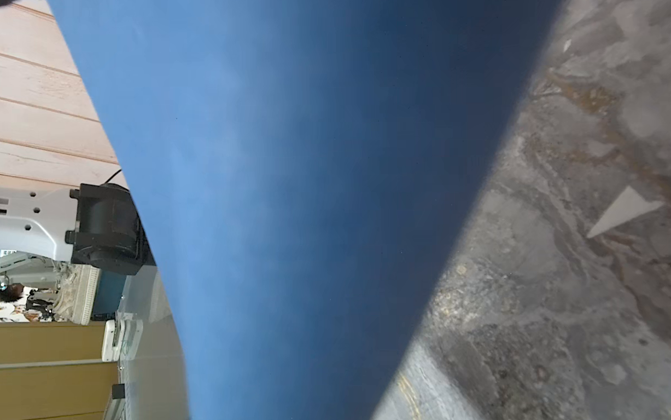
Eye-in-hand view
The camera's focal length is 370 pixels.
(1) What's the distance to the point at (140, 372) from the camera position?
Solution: About 0.622 metres from the camera.
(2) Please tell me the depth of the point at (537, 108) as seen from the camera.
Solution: Roughly 0.169 metres.
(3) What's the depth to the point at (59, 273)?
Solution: Roughly 0.794 metres.
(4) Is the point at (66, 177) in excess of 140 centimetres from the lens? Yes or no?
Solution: No.
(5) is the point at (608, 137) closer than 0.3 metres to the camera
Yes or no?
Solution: Yes.
